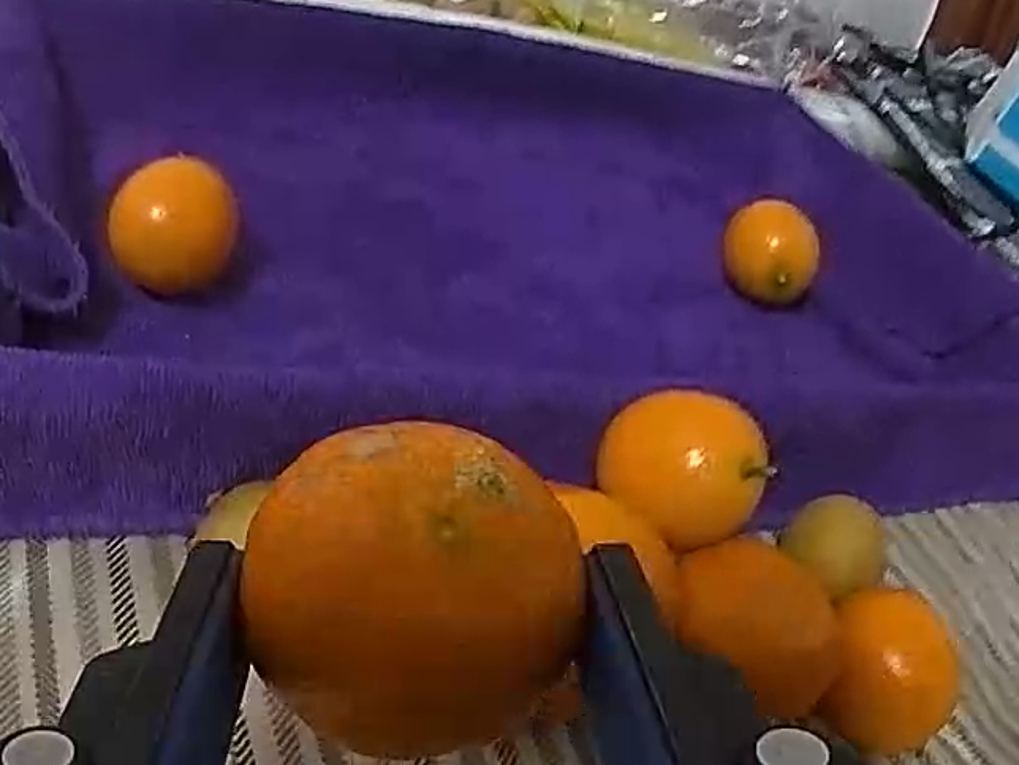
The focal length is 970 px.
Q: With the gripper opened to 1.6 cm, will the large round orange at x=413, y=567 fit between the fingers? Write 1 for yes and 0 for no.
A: 0
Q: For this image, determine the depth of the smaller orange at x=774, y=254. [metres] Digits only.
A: 0.297
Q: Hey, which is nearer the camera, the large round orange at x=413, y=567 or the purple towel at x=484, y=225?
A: large round orange
